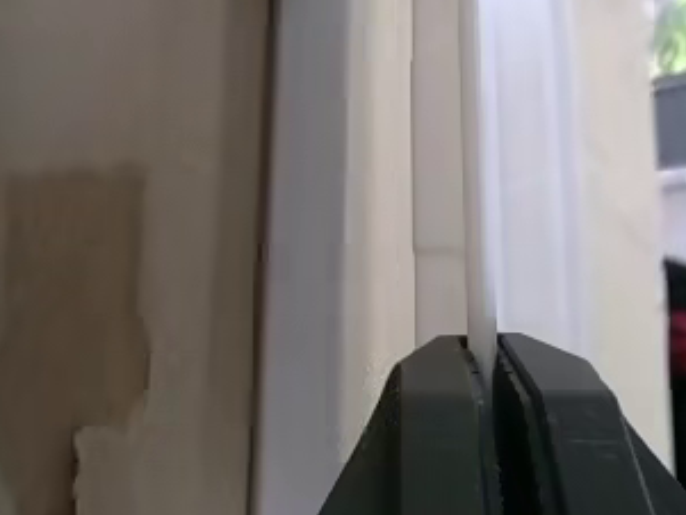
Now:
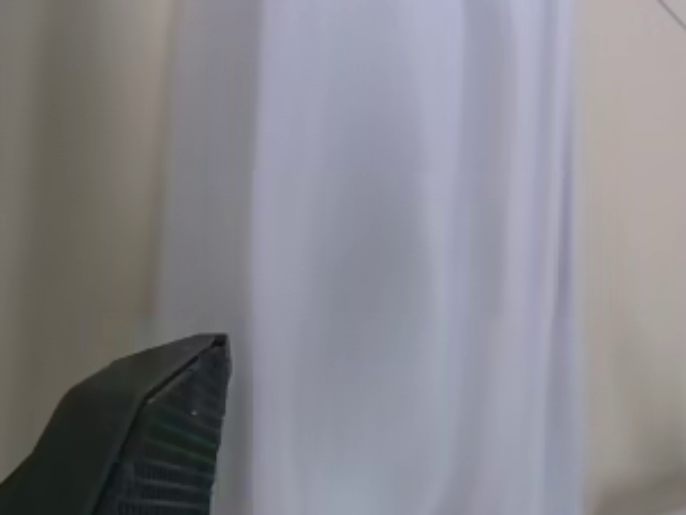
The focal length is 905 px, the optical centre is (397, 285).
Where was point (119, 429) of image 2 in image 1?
on the gripper
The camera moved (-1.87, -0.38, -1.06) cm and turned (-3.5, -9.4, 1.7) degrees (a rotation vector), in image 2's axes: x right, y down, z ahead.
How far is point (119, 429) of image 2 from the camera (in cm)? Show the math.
Match in image 1: it moves with the camera, so can't triangulate
Depth ≈ 7.2 cm
